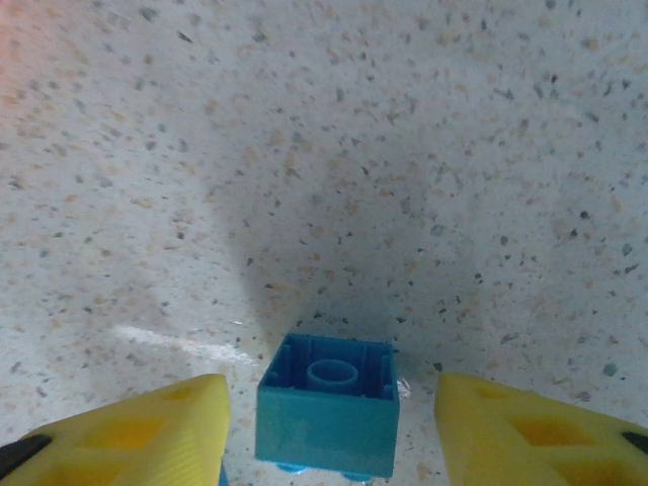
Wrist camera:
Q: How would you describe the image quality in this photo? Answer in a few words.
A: Slightly soft and grainy
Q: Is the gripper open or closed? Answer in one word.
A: Open
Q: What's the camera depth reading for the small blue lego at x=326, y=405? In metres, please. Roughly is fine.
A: In camera coordinates, the small blue lego at x=326, y=405 has a depth of 0.09 meters.
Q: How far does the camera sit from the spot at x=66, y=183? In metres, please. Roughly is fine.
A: The spot at x=66, y=183 sits 0.12 meters from the camera.
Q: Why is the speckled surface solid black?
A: The speckled surface isn't black; it is pale, with small darker and tan flecks.
